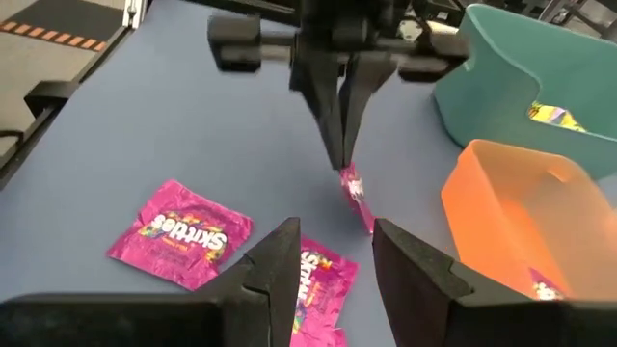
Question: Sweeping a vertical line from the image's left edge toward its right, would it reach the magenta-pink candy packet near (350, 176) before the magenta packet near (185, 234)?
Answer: No

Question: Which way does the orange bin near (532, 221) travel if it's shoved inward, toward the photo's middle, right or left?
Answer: Left

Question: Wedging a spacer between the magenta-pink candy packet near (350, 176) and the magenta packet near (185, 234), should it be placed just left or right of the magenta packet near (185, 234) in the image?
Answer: Right

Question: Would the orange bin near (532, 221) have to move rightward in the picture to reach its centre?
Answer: No

